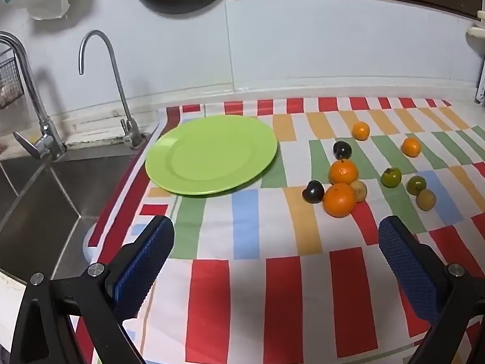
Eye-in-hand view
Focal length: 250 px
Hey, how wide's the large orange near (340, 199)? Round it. 4 centimeters.
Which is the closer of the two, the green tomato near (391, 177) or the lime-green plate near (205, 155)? The green tomato.
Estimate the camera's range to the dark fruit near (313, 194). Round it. 30 centimeters.
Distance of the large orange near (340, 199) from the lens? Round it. 27 centimeters.
